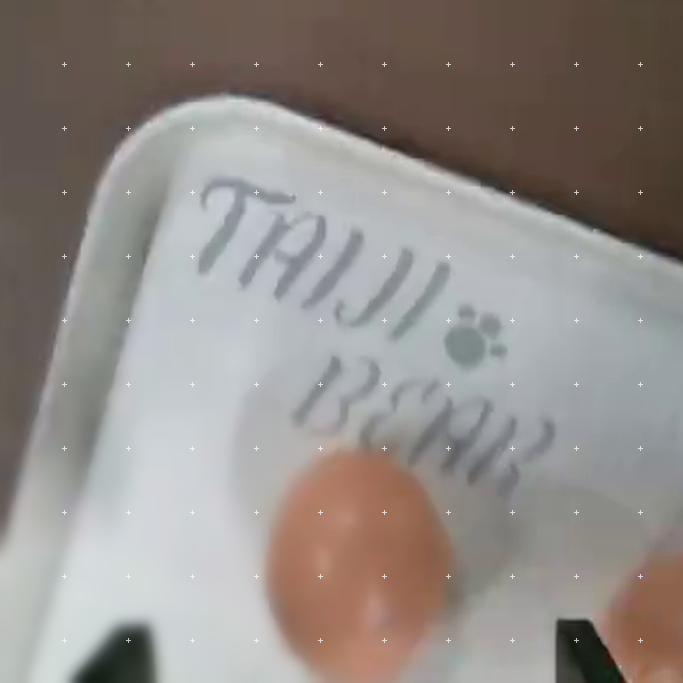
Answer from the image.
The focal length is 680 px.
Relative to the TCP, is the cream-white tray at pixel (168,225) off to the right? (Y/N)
N

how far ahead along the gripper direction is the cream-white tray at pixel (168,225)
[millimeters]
~24 mm

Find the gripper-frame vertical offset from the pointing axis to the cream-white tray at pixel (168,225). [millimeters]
up 92 mm

